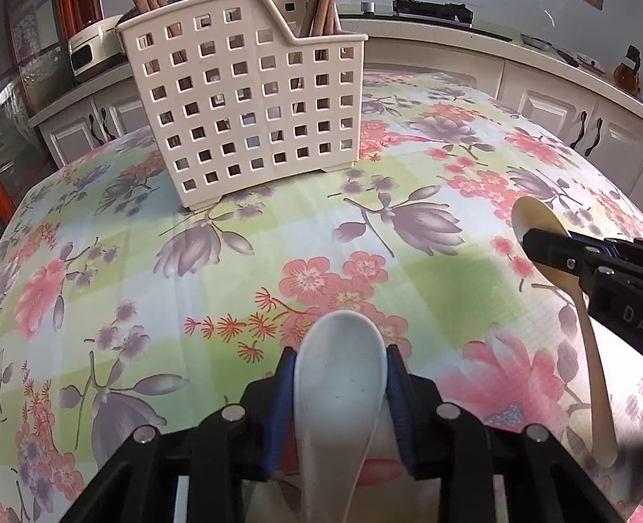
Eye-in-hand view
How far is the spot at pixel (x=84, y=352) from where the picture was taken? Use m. 0.140
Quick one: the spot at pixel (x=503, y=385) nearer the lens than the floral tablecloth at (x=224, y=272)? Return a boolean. True
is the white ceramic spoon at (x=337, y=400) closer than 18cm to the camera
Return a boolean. True
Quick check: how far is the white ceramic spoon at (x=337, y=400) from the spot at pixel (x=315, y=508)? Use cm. 4.7
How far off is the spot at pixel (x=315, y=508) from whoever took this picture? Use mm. 89
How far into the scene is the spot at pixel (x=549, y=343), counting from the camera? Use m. 0.128
